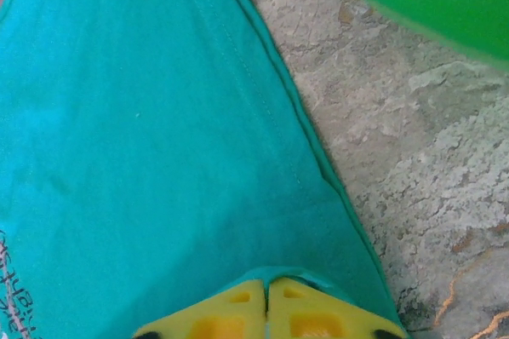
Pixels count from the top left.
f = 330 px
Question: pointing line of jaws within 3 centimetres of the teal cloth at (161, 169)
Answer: No.

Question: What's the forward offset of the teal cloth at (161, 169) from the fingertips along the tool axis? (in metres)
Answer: 0.090

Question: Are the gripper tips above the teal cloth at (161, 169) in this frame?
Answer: No.

